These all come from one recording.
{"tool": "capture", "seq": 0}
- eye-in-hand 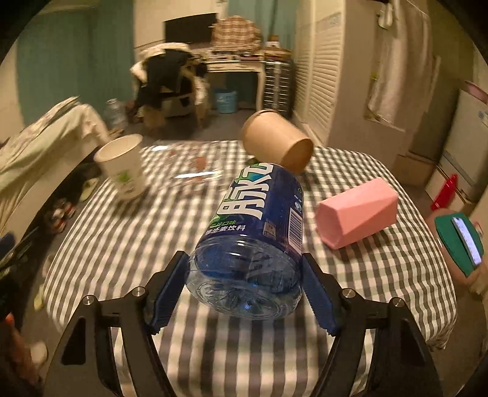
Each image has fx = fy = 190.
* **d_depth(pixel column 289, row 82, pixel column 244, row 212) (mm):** 1593
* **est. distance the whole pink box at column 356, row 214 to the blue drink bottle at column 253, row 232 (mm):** 126
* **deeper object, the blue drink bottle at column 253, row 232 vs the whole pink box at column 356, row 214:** whole pink box
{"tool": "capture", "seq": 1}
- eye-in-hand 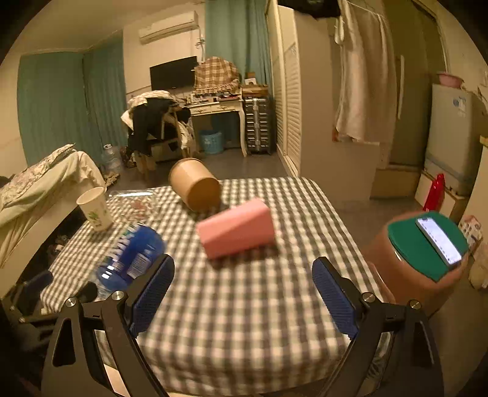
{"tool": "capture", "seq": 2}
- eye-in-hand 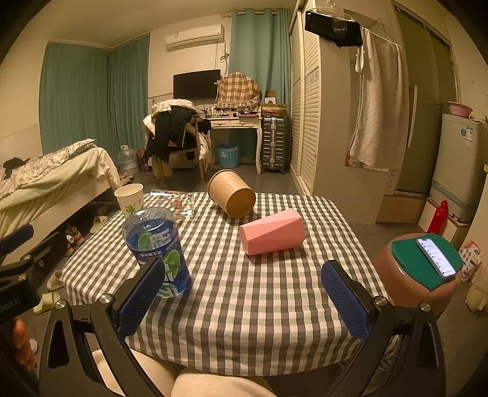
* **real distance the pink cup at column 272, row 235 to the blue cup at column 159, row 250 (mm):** 165
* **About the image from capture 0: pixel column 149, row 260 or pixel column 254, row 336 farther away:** pixel column 149, row 260
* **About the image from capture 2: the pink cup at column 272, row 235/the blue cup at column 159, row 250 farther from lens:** pink cup
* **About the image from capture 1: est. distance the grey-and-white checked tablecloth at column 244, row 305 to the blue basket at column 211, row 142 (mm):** 2380
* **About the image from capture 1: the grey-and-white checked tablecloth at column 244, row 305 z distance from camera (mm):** 186
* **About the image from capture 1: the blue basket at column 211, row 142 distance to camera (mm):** 2337
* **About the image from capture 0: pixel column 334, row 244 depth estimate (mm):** 175
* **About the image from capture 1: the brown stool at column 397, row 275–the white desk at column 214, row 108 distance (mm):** 2204
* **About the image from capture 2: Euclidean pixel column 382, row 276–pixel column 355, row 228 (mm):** 1029
